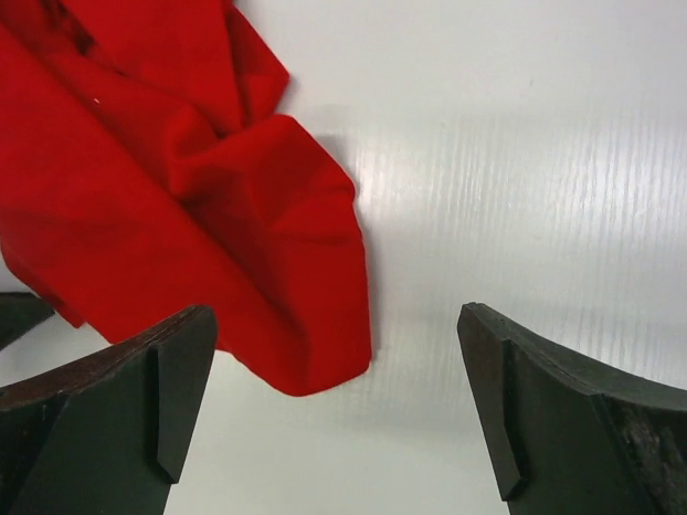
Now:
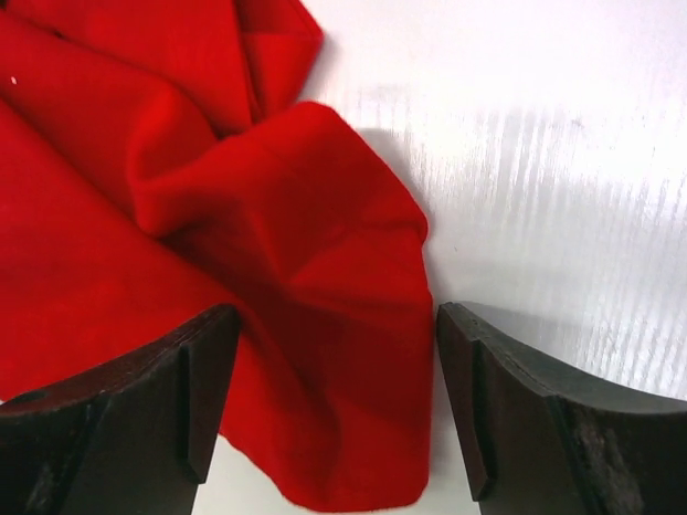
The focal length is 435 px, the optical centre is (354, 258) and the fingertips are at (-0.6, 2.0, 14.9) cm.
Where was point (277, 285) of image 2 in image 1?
[261, 230]
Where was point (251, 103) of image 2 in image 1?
[241, 116]
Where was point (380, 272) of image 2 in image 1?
[328, 215]
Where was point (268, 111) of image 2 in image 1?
[253, 120]
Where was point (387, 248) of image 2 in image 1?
[331, 201]
